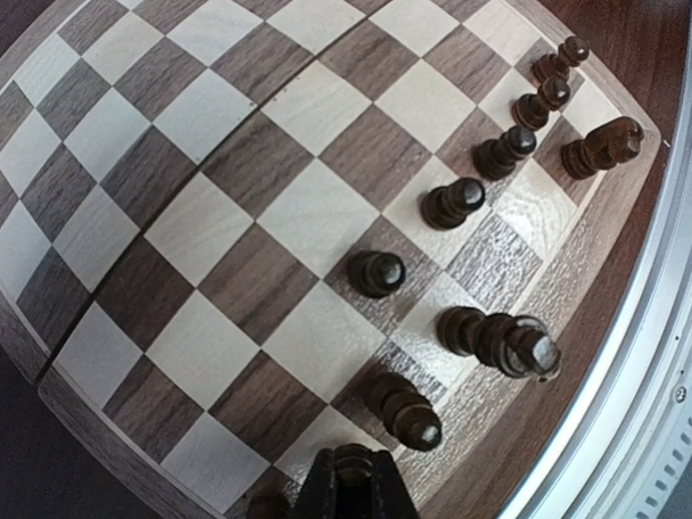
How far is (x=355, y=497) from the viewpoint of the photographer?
8.0cm

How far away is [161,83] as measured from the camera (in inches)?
5.05

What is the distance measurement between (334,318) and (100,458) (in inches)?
4.22

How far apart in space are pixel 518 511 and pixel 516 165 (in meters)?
0.162

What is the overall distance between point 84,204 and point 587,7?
305mm

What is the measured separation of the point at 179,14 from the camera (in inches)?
5.19

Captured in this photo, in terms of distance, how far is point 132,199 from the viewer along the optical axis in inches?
4.86

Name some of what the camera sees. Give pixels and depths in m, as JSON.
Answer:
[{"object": "metal table rail", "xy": [659, 360], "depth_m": 0.162}]

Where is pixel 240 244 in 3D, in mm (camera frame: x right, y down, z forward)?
(-35, -5, 125)

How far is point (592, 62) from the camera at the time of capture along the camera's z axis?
0.148 metres

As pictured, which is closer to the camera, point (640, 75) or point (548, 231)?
point (548, 231)

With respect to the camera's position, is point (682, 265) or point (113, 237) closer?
point (113, 237)

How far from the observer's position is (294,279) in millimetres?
126

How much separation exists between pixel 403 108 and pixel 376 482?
0.402 ft

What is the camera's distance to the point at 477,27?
14.3 centimetres

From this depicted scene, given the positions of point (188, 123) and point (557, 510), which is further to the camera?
point (557, 510)

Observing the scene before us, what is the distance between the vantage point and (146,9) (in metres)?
0.131

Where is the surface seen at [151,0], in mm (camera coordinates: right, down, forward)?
(-88, -118, 132)
